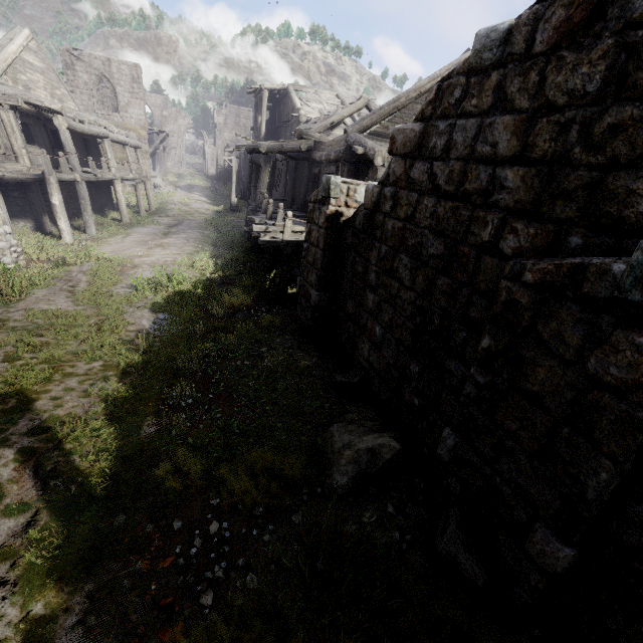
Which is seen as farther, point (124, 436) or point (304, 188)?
point (304, 188)

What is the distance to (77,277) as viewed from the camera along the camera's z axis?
937 cm

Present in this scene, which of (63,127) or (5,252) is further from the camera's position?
(63,127)

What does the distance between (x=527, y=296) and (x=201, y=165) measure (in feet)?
251

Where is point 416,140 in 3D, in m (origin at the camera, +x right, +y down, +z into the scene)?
(1.26, -2.40, 4.26)

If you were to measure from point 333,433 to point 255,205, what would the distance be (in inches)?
513

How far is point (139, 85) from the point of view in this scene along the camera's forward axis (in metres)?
30.1

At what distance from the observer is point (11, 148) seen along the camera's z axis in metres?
14.1

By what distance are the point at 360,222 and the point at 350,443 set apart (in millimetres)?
3730

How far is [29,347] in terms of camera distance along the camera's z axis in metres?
5.84

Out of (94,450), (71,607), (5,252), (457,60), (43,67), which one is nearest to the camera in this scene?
(71,607)

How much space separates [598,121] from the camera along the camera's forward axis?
7.79 ft

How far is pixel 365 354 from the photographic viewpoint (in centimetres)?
582

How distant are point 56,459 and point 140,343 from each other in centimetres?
294

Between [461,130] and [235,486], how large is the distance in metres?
4.75

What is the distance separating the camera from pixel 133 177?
21.9 metres

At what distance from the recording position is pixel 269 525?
338 cm

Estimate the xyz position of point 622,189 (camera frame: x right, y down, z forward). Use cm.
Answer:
(210, -92, 225)

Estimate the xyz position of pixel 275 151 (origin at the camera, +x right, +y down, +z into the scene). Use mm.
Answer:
(-2041, -7602, 14352)

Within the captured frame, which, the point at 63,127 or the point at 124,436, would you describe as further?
the point at 63,127

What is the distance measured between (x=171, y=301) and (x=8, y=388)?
4084mm

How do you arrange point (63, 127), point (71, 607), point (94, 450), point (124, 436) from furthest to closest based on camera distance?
point (63, 127)
point (124, 436)
point (94, 450)
point (71, 607)

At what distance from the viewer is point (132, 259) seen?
11922 millimetres
